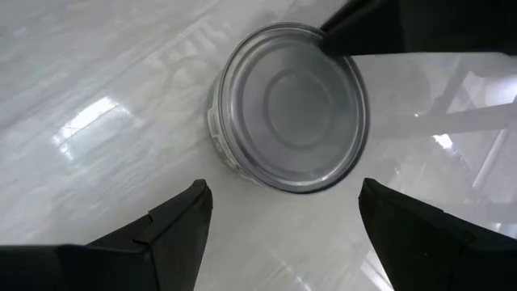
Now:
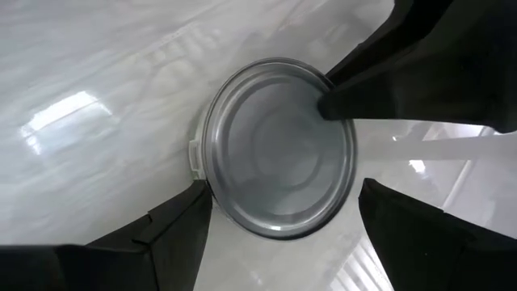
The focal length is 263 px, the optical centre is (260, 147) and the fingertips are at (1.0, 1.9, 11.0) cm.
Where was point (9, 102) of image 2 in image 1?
[41, 113]
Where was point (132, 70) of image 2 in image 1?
[148, 72]
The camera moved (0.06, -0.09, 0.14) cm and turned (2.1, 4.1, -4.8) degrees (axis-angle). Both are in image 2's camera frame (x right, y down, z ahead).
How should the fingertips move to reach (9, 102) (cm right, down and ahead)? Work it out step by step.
Match in image 1: (41, 113)
Lens distortion: small
Without the rotation = (41, 113) rotated by (-2.1, -4.1, 4.8) degrees = (12, 101)
Parallax in x = 12 - 9 = 3 px, too small to triangulate
Estimated depth ≈ 10.1 cm
Right of the camera ≈ -9.8 cm
Down from the camera ≈ -1.8 cm
From the fingertips = (right, down, depth) - fingertips = (-9.8, -1.8, 10.1) - (1.0, 1.9, 11.0) = (-10.8, -3.7, -0.9) cm
If I closed now, would that point be between the fingertips? no
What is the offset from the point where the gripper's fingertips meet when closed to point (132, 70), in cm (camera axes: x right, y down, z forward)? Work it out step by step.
Match in image 1: (148, 72)
Lens distortion: small
Without the rotation = (148, 72) rotated by (-2.1, -4.1, 4.8) degrees = (133, 70)
Parallax in x = 133 - 132 = 1 px, too small to triangulate
Estimated depth ≈ 12.1 cm
Right of the camera = (x - centre x) × depth / focal length = (132 - 260) × 12.1 / 263 = -5.9 cm
Down from the camera = (y - centre y) × depth / focal length = (70 - 147) × 12.1 / 263 = -3.5 cm
From the fingertips = (right, down, depth) - fingertips = (-5.9, -3.5, 12.1) - (1.0, 1.9, 11.0) = (-6.9, -5.4, 1.1) cm
If I closed now, would that point be between the fingertips? no
